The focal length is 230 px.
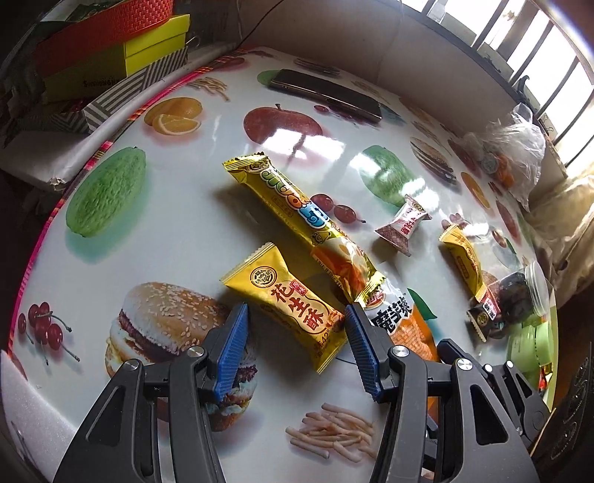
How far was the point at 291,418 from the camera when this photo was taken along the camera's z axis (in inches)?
4.17

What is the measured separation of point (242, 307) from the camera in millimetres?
112

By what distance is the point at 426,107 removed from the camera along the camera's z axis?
393mm

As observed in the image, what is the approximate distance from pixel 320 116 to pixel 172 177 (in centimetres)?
18.2

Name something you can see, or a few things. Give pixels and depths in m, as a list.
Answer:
- phone (327, 92): 0.259 m
- short yellow packet (286, 297): 0.118 m
- long yellow bar (297, 207): 0.140 m
- table (193, 237): 0.137 m

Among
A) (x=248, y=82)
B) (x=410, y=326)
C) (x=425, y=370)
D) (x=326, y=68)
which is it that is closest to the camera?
(x=425, y=370)

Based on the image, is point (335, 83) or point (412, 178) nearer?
point (412, 178)

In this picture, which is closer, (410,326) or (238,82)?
(410,326)

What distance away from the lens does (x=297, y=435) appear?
10.1 centimetres

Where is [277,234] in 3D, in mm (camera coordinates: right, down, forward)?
(-12, -10, 153)

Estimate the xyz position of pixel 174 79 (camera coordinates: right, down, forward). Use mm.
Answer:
(-175, -246, 227)

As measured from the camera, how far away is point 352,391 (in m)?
0.120

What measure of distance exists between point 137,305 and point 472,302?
0.925 feet

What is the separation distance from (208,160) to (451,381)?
206mm

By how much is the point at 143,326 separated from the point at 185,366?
63 mm

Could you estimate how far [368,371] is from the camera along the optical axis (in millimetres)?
77

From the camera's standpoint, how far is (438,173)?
25.9 centimetres

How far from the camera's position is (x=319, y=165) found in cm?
19.5
